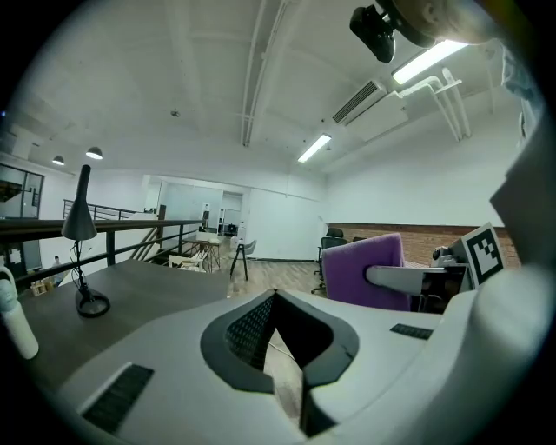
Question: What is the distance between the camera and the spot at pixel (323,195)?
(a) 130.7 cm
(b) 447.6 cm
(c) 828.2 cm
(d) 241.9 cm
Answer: (b)

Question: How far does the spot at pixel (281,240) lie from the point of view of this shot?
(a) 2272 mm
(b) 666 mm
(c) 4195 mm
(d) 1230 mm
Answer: (c)

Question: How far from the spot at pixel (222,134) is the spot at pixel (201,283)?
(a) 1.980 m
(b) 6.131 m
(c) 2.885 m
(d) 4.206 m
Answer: (d)

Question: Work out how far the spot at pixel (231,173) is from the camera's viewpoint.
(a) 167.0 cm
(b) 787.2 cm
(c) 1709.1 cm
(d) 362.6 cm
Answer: (d)

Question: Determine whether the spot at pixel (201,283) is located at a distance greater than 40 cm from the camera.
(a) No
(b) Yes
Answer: (b)

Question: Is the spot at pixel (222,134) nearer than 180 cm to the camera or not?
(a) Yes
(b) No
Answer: (b)

